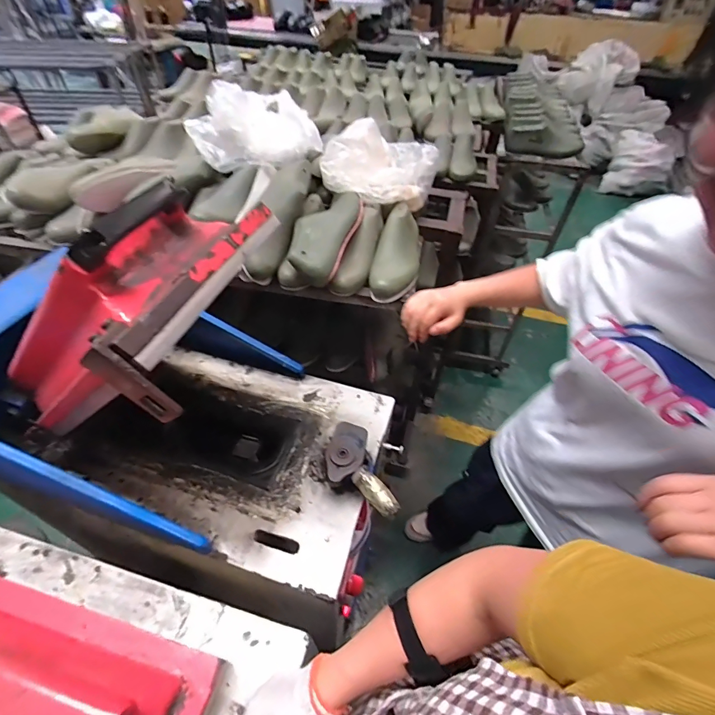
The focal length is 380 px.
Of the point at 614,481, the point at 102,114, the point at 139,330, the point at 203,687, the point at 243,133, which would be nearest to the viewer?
the point at 139,330

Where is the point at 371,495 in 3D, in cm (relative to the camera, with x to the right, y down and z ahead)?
(2.2, 22.4, 62.1)

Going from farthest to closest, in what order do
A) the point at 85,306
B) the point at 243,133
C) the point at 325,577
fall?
the point at 243,133 > the point at 325,577 > the point at 85,306

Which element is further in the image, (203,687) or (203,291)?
(203,687)

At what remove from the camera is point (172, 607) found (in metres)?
0.564

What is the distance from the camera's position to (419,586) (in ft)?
1.367

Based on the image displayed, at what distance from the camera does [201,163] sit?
0.837 m

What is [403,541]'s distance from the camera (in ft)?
4.672

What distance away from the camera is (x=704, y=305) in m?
0.420

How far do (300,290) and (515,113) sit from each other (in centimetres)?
132.5

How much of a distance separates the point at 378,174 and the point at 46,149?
931 millimetres

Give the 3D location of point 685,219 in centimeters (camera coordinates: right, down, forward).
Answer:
(39.3, -16.6, 45.8)

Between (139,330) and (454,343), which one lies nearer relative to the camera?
(139,330)

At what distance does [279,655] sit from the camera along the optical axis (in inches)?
20.78

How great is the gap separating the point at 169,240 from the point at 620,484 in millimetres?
680

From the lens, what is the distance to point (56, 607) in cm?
52.9

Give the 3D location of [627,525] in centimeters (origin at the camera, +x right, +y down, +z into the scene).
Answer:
(39.3, 24.5, 55.7)

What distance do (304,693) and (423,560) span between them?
1.079m

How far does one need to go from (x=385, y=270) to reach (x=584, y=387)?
1.299 ft

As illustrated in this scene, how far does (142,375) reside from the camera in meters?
0.349

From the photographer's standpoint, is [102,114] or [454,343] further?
[454,343]

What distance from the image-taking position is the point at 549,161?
1.290 metres

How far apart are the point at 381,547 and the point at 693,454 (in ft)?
3.899
